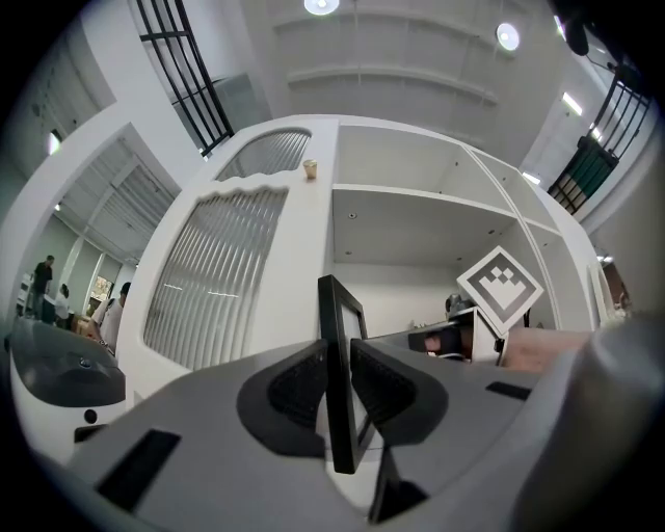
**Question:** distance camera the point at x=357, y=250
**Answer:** Depth: 37.2 cm.

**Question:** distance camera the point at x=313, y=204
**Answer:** Depth: 18.8 cm.

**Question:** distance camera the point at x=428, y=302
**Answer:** Depth: 37.6 cm.

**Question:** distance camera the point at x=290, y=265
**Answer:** Depth: 15.1 cm.

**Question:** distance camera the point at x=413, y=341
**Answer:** Depth: 13.3 cm.

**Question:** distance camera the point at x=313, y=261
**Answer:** Depth: 15.3 cm.

